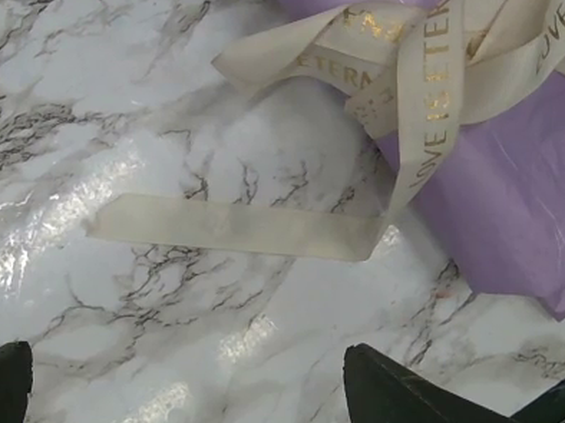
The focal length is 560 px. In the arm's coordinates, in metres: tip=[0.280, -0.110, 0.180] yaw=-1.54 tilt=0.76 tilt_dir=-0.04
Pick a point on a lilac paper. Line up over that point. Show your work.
Lilac paper: pixel (544, 205)
Going straight down, the gripper lands at: (177, 285)
Offset right in the picture ≈ 0.174 m
Offset up in the picture ≈ 0.042 m
Picture right, in the arm's axes = (cos(yaw), sin(yaw)) = (cos(-1.54), sin(-1.54)) = (0.031, -1.000)
Picture up, in the arm's axes = (-sin(yaw), cos(yaw)) = (1.000, 0.031)
Move = offset right * picture right + offset up * picture up = 0.174 * (0.031, -1.000) + 0.042 * (1.000, 0.031) = (0.047, -0.173) m
Goal = tip + move = (0.280, -0.110) + (0.047, -0.173) = (0.327, -0.283) m
Distance to move = sqrt(0.047^2 + (-0.173)^2) = 0.179 m
Already lined up (within 0.02 m)? 0.179 >= 0.02, so no
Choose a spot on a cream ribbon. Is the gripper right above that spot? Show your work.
Cream ribbon: pixel (423, 73)
Going straight down, the gripper lands at: (177, 285)
Offset right in the picture ≈ 0.099 m
Offset up in the picture ≈ 0.094 m
Picture right, in the arm's axes = (cos(yaw), sin(yaw)) = (cos(-1.54), sin(-1.54)) = (0.031, -1.000)
Picture up, in the arm's axes = (-sin(yaw), cos(yaw)) = (1.000, 0.031)
Move = offset right * picture right + offset up * picture up = 0.099 * (0.031, -1.000) + 0.094 * (1.000, 0.031) = (0.097, -0.096) m
Goal = tip + move = (0.280, -0.110) + (0.097, -0.096) = (0.377, -0.206) m
Distance to move = sqrt(0.097^2 + (-0.096)^2) = 0.136 m
Lined up (within 0.02 m)? 0.136 >= 0.02, so no
